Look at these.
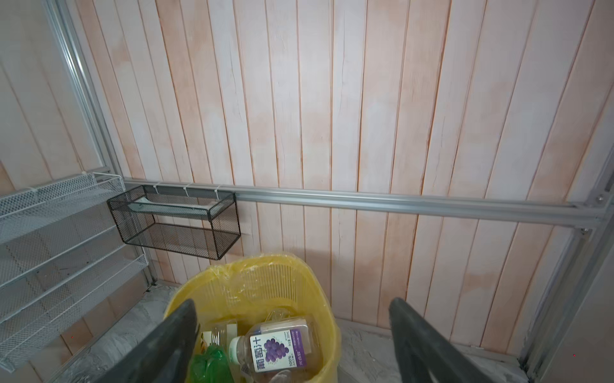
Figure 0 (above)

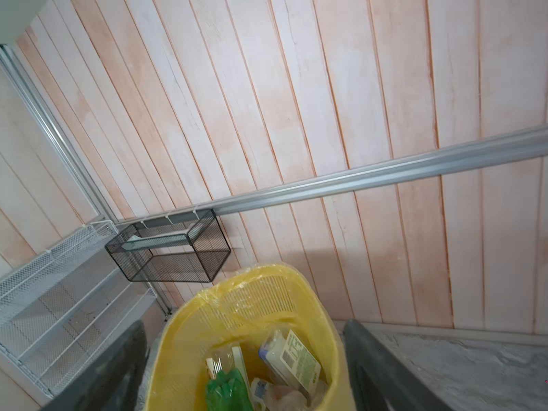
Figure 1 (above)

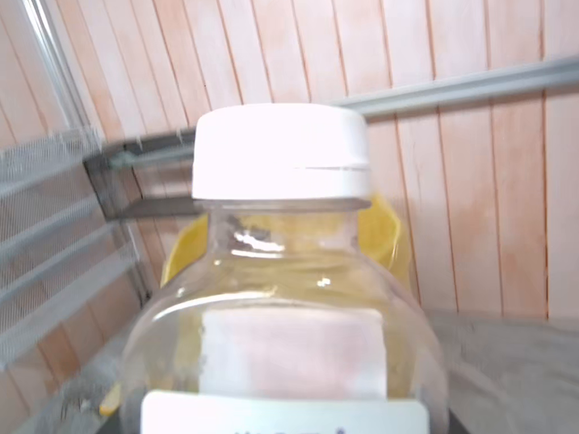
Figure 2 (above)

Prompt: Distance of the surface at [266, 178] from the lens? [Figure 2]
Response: approximately 70mm

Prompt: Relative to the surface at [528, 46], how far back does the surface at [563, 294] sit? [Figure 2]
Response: approximately 124mm

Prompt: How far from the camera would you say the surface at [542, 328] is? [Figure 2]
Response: approximately 617mm

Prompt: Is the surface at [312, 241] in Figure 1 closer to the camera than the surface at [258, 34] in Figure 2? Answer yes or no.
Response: yes

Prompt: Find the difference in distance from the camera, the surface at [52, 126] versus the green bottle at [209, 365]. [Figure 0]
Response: approximately 233mm

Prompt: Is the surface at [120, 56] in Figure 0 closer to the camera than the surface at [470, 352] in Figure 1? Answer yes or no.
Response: no

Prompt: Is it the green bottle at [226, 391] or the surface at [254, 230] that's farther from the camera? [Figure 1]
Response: the surface at [254, 230]

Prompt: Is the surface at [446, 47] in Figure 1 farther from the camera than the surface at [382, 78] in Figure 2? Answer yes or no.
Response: no

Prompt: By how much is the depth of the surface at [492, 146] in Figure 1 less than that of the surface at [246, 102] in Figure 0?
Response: 183mm

